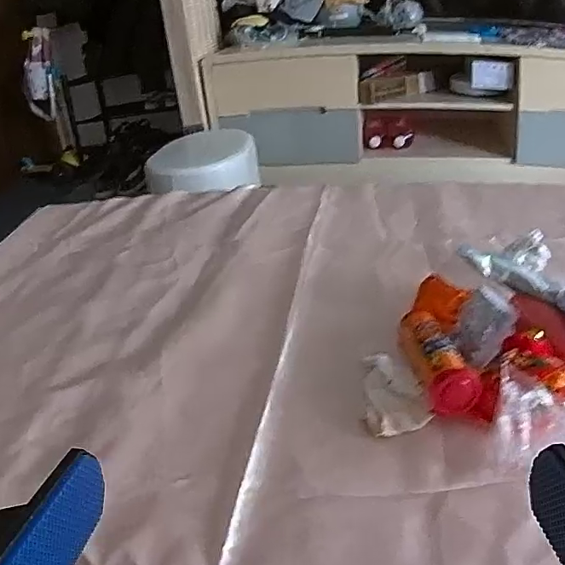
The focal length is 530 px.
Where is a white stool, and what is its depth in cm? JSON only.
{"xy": [201, 165], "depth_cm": 127.4}
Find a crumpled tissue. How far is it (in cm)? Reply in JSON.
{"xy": [389, 395], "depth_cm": 33.6}
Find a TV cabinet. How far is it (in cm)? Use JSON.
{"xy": [431, 110], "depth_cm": 166.3}
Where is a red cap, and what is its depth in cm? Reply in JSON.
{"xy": [456, 394], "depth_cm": 30.1}
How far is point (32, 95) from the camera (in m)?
1.853
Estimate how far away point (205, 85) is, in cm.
152.8
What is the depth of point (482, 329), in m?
0.335
